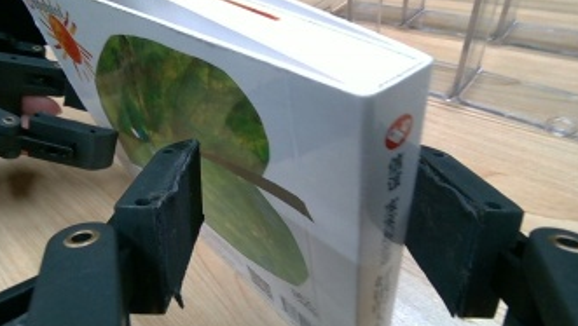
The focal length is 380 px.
the surface at (353, 281) depth (inches): 3.4
lens-to-surface at (58, 70) distance (inches): 8.5
distance from camera to the surface at (498, 175) (inches): 8.3
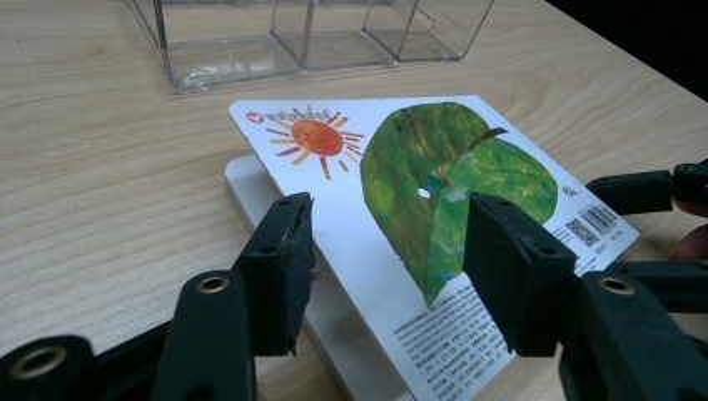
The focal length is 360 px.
the surface at (566, 161) depth (inches): 10.0
lens-to-surface at (434, 22) distance (inches): 12.4
distance from camera to the surface at (450, 172) (inches): 6.6
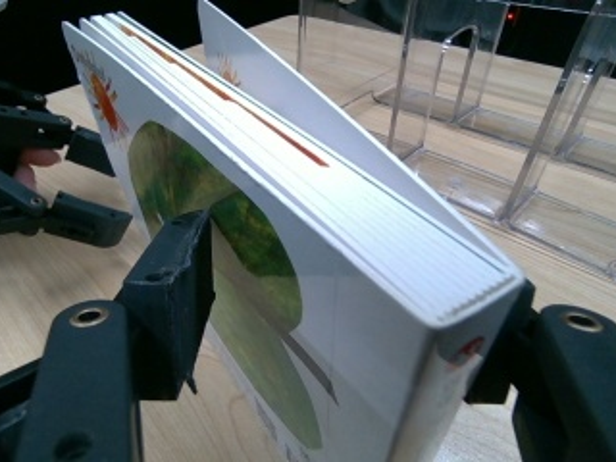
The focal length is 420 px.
the surface at (24, 345) depth (inches): 7.4
lens-to-surface at (409, 335) distance (inches): 2.4
distance from camera to the surface at (366, 366) (inches): 2.9
